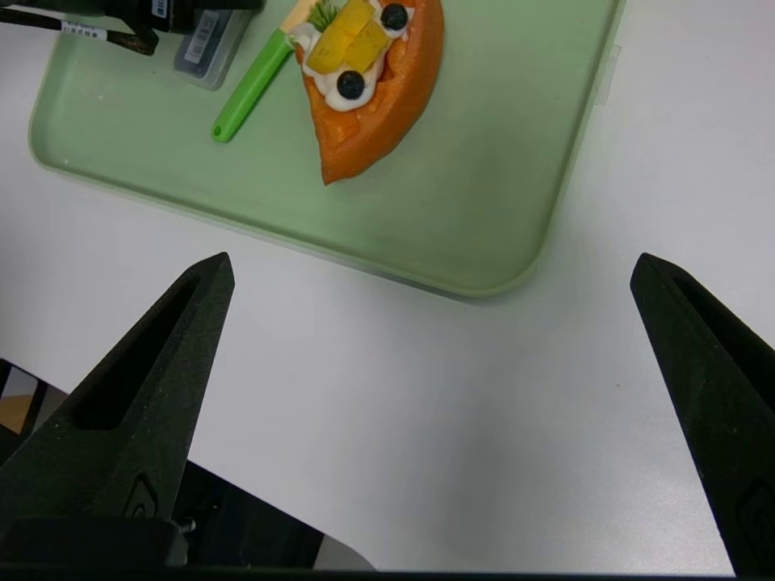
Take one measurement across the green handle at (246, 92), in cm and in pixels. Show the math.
Actual size ≈ 7.7 cm
Edge pixels: (215, 139), (287, 35)
Size in pixels = √((287 - 215)² + (139 - 35)²) = 126 px
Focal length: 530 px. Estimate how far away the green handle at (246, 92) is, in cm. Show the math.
Distance from the camera = focal length × actual size / size in pixels = 530 × 7.7 / 126 = 32.4 cm
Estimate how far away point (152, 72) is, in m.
0.359
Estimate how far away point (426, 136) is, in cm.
28.3
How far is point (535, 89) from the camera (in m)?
0.265
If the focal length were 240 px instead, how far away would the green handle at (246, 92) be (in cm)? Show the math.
Distance from the camera = focal length × actual size / size in pixels = 240 × 7.7 / 126 = 14.7 cm
